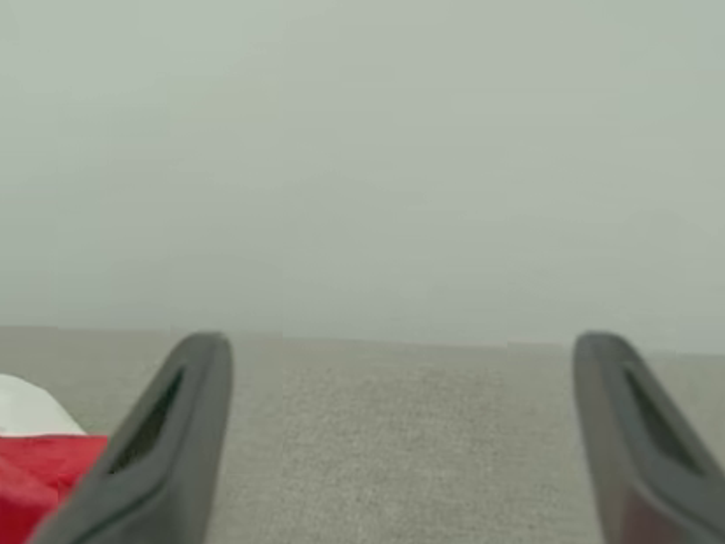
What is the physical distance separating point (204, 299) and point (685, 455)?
66.6cm

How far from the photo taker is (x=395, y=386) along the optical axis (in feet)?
1.472

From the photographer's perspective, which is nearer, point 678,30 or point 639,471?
point 639,471

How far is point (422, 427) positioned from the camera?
404mm

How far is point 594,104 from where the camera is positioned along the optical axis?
0.611 m

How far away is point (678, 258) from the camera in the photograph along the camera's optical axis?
0.639 m

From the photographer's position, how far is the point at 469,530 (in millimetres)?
328

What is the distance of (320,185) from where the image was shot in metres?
0.672

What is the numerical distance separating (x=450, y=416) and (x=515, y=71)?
11.85 inches

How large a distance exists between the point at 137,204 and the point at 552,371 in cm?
39.5

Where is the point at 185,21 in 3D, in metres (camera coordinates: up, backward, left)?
(0.187, -0.647, 0.132)

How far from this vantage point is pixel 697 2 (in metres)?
0.576

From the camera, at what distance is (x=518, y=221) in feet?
2.143

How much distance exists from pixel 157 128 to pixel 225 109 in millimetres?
60

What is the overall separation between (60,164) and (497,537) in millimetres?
525

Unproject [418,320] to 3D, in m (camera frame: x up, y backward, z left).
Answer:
(-0.039, -0.698, -0.045)

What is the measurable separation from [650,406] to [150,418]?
55mm

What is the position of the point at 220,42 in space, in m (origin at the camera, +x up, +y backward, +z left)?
(0.171, -0.648, 0.106)

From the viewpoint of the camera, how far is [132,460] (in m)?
0.090
